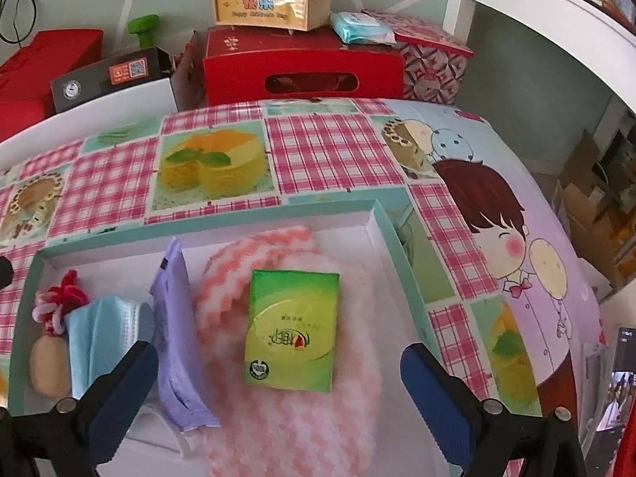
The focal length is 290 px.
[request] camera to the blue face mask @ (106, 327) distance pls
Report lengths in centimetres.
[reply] 16.6
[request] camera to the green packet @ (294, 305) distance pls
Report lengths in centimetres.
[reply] 14.9
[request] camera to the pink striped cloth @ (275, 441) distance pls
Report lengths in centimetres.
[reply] 14.5
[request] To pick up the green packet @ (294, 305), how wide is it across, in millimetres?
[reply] 45
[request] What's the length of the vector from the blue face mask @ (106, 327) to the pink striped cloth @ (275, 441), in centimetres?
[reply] 12.9
